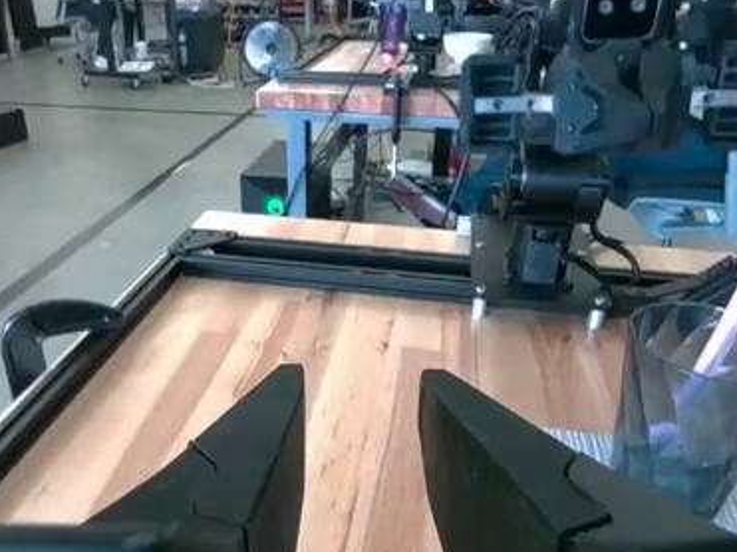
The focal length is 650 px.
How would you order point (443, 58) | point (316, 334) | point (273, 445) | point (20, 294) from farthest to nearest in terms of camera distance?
1. point (20, 294)
2. point (443, 58)
3. point (316, 334)
4. point (273, 445)

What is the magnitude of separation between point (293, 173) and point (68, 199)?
209.6 cm

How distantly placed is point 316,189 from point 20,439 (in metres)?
1.56

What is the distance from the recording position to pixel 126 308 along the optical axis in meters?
0.57

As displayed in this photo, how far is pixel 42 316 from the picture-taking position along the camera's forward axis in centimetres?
51.8

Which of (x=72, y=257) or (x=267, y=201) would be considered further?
(x=72, y=257)

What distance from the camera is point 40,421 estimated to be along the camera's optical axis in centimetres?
44.8

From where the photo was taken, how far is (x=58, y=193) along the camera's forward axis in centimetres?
336.2

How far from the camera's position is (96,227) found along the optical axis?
2.99 meters

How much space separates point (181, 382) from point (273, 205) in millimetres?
1563

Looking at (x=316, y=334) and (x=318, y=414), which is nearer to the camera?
(x=318, y=414)

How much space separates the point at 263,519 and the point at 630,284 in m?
0.65

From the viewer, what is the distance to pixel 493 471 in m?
0.08

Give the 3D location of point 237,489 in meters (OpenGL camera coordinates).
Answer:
(-0.013, -0.021, -0.063)

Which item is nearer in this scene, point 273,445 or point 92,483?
point 273,445

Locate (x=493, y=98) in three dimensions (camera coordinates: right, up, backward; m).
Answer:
(0.079, 0.114, -0.422)

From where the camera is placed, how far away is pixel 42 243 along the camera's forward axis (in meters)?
2.81

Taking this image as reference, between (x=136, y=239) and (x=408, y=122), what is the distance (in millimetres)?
1698

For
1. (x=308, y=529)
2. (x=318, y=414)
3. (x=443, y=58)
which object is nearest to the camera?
(x=308, y=529)

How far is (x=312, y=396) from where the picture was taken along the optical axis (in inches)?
19.89

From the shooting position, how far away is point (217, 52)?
5370 millimetres

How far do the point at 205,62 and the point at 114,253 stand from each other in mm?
3157

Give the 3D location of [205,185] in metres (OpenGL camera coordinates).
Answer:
(-0.917, 0.506, -3.554)
